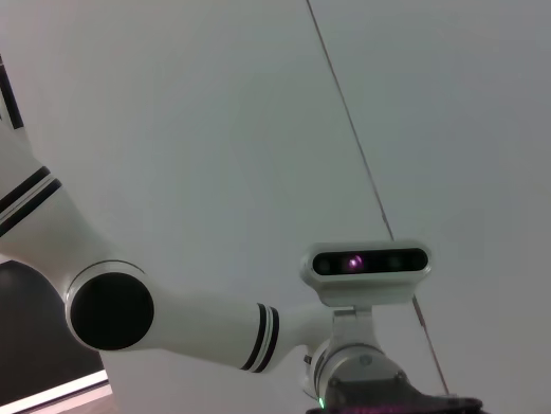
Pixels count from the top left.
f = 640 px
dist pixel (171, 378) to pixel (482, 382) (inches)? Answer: 15.6 inches.
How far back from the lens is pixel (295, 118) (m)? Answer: 0.831 metres.
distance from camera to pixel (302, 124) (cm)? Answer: 83.1 centimetres.
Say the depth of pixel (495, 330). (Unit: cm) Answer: 82.6 centimetres.
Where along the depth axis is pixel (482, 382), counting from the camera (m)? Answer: 0.823 metres.
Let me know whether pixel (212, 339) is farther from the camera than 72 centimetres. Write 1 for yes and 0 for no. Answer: 0
